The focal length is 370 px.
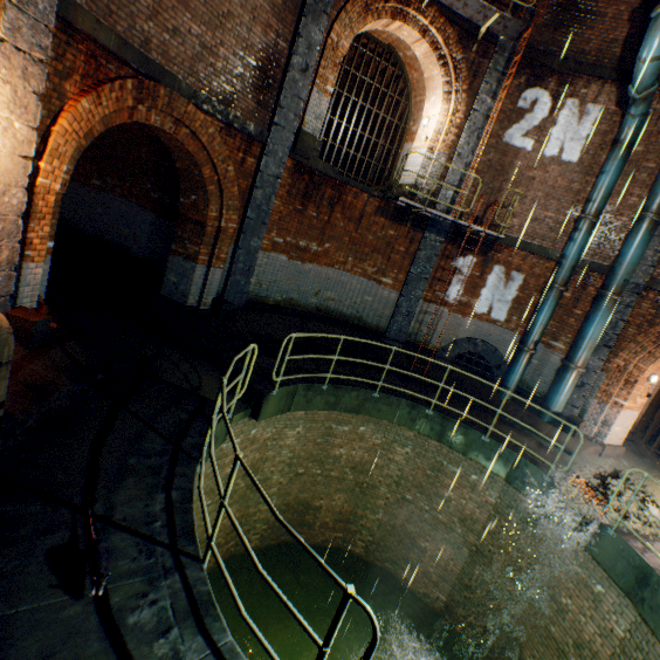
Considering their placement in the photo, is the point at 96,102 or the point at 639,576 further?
the point at 639,576

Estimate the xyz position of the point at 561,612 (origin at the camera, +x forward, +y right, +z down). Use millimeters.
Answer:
(7536, 4682, 5694)

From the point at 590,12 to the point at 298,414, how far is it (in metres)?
13.3

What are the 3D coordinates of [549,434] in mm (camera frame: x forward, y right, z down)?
(10059, 6007, 2846)

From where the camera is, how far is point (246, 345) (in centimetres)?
928

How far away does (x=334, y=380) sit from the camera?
900cm

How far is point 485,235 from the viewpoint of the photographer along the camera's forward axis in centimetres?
1136

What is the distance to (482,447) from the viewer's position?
8.95m

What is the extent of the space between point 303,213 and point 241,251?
215 cm

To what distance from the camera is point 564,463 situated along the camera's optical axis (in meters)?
8.90

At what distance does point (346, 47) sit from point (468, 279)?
7.29 metres

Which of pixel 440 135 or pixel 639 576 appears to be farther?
pixel 440 135

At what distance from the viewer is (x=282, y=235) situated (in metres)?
10.4

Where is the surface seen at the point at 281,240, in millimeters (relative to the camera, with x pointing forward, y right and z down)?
(10435, -1330, -2510)

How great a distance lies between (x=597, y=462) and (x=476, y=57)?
11687 mm

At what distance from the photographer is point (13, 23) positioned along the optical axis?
13.6ft

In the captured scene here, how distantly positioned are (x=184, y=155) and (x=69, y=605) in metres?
7.82

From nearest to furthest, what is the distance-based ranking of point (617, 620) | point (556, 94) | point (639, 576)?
point (639, 576) → point (617, 620) → point (556, 94)

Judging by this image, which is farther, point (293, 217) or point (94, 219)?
point (94, 219)

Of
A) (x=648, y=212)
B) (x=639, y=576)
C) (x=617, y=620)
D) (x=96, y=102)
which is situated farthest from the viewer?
(x=648, y=212)

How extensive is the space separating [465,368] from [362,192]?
6483 millimetres

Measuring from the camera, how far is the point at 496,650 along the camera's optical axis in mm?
8696

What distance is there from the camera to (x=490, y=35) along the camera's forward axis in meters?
10.1
